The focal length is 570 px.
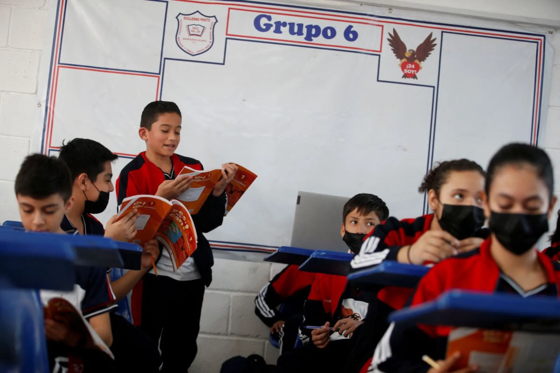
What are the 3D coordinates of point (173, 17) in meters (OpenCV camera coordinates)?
(-0.60, -0.95, 3.23)

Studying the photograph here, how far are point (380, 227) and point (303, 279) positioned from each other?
4.02 feet

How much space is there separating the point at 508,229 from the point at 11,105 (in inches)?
114

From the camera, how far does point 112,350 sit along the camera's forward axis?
5.42ft

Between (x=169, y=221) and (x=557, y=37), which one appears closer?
(x=169, y=221)

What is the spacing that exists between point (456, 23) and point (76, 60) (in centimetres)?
216

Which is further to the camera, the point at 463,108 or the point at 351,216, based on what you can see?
the point at 463,108

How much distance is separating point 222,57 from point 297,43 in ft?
1.41

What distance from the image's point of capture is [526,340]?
100 cm

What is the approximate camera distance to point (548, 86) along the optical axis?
3289 millimetres

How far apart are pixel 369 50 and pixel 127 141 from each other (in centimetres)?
146

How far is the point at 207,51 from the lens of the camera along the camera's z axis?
127 inches

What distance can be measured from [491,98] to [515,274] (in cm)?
228

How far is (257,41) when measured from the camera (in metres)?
3.24

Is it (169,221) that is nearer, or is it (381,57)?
(169,221)

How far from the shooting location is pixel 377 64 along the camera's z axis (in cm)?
326

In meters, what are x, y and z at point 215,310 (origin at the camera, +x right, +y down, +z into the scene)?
(-0.37, 0.71, 3.27)

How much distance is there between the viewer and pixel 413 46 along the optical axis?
3264 mm

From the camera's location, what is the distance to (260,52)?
10.6 feet

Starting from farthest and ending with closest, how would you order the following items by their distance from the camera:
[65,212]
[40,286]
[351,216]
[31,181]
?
[351,216]
[65,212]
[31,181]
[40,286]

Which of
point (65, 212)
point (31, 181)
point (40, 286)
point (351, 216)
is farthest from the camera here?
point (351, 216)

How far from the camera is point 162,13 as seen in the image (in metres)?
3.23

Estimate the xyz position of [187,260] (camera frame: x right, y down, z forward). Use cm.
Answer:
(-40, 32, 250)
